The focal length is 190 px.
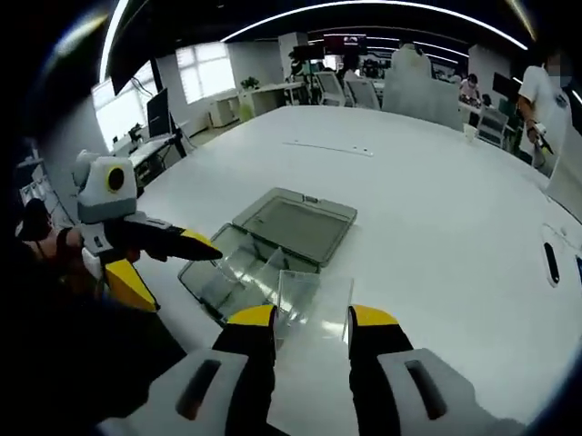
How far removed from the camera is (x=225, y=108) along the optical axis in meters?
3.920

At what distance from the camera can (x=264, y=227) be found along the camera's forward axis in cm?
29.6

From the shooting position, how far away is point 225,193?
430mm

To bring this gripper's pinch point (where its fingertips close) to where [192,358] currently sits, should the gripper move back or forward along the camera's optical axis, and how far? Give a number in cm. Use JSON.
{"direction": "back", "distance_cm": 8.1}

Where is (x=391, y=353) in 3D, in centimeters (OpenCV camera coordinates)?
(3.1, 4.8, 5.3)

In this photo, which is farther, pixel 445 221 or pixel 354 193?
pixel 354 193

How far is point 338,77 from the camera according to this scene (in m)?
1.681

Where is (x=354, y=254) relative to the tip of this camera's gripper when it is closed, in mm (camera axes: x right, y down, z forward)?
(59, -8, 143)

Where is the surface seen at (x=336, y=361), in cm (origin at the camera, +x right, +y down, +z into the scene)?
(3.4, 15.4, 16.9)

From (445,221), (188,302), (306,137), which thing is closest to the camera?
(188,302)

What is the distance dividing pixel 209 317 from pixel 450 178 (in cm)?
58.5

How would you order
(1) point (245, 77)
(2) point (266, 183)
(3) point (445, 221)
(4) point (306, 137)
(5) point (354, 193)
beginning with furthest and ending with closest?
(1) point (245, 77), (4) point (306, 137), (2) point (266, 183), (5) point (354, 193), (3) point (445, 221)

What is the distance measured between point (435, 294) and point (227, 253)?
0.316 metres

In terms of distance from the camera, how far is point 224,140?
771mm

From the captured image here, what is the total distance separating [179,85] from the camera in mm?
3062

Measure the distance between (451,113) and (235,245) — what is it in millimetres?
1185

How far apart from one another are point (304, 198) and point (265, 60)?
6.561m

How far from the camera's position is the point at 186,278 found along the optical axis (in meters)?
0.226

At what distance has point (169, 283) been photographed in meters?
0.262

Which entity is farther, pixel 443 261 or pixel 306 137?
pixel 306 137

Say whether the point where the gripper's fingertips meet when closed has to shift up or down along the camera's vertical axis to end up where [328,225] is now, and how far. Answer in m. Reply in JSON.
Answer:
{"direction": "up", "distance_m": 0.050}

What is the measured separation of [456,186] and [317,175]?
34.7cm

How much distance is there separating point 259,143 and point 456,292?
0.701m

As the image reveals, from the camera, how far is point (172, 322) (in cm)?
21.2

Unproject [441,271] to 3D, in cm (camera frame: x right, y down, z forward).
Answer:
(19.9, 7.2, 22.4)

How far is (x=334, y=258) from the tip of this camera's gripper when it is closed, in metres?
0.146

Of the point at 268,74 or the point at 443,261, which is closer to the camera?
the point at 443,261
